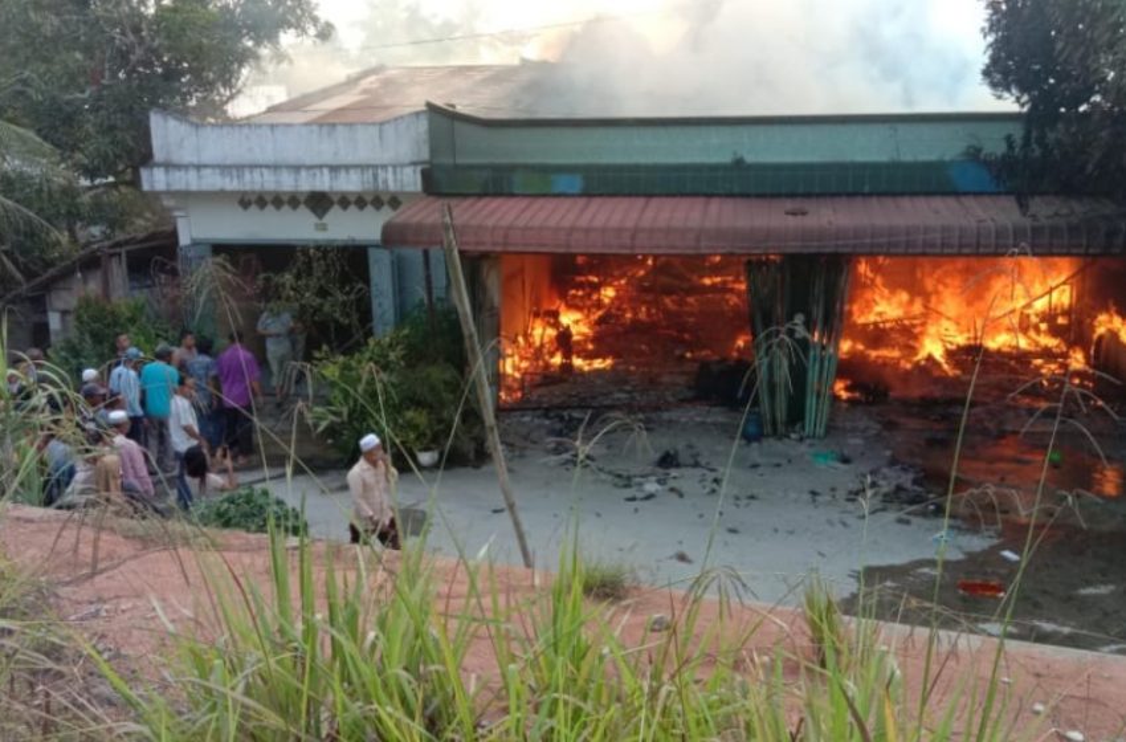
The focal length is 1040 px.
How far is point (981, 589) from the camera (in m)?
7.16
